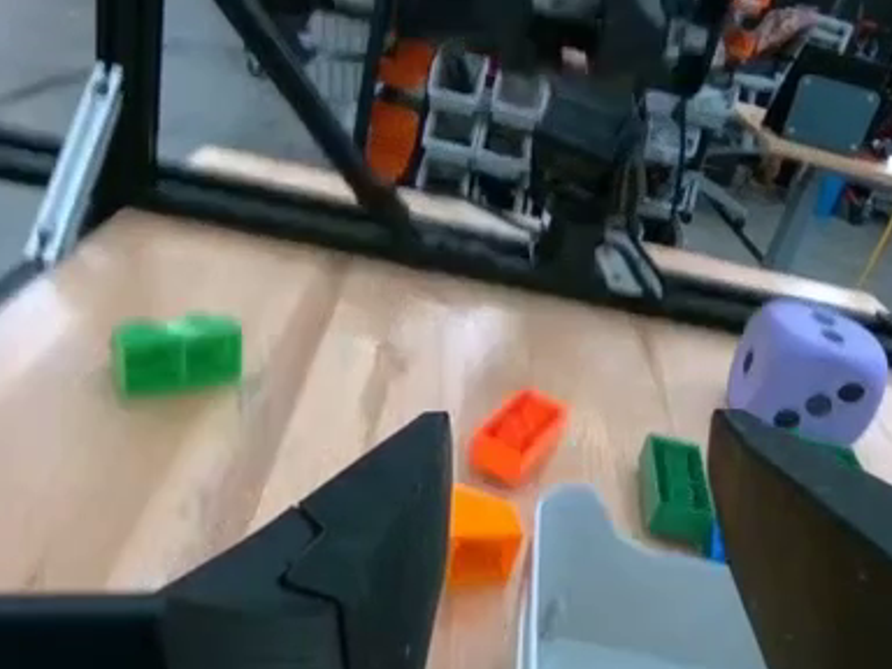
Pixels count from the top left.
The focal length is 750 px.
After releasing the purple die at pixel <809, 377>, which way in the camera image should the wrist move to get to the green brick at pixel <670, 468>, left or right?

left

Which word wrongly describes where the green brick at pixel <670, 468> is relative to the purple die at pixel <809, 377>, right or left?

right

